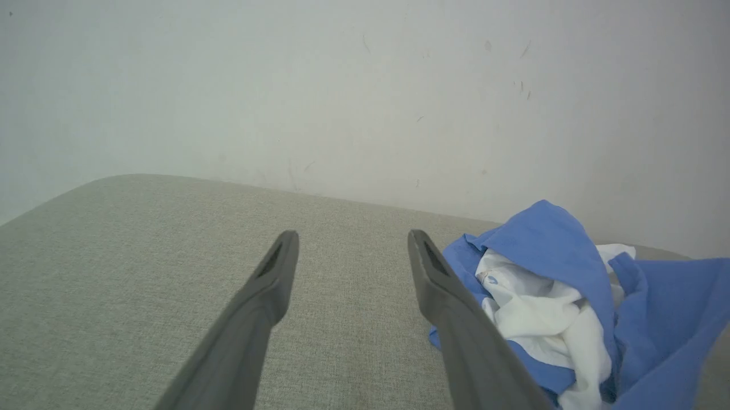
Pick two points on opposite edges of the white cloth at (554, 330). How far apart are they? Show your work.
Real span ~ 14.8 cm
Opposite edges: (488, 249), (599, 384)
Span in the image = sqrt((599 - 488)**2 + (384 - 249)**2) = 175 px
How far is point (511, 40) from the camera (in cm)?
45.4
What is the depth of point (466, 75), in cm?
48.4
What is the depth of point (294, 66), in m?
0.492
